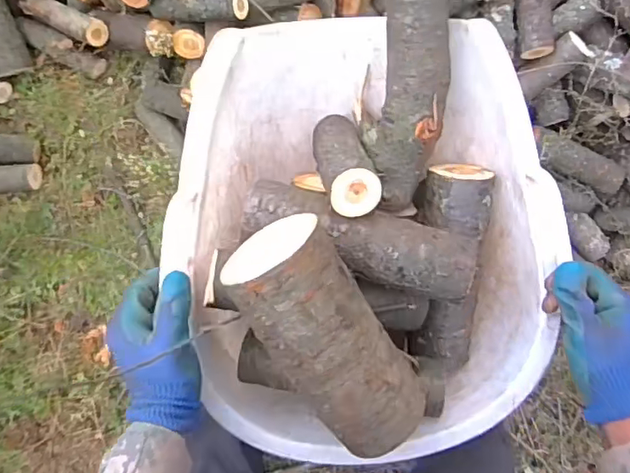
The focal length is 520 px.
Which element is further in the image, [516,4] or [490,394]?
[516,4]

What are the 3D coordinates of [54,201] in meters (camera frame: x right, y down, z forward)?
(-0.608, -0.091, 1.313)

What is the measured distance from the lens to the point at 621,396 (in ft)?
1.447

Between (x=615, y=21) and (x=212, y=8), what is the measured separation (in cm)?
81.8

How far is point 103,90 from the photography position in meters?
1.353

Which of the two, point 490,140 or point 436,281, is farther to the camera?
point 490,140

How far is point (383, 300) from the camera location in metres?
0.528

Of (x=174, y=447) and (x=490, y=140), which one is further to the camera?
(x=490, y=140)

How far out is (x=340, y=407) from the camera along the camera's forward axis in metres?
0.447

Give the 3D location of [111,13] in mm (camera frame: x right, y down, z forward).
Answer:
(-478, -539, 1271)

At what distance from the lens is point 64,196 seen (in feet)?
4.305

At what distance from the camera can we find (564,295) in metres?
0.454

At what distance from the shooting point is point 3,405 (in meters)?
1.251

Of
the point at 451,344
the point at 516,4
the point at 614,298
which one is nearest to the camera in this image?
the point at 614,298

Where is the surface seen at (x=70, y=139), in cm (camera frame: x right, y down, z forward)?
(-58.4, -24.3, 132.3)

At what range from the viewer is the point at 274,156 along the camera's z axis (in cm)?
58.5

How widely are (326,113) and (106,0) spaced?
0.946 m

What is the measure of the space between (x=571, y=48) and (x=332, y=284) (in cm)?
83.0

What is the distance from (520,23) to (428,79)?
630mm

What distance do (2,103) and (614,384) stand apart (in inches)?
56.68

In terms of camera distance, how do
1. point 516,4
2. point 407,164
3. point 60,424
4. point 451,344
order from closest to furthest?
point 407,164 → point 451,344 → point 516,4 → point 60,424

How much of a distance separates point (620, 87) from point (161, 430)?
101.0 centimetres

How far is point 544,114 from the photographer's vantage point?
1104 mm
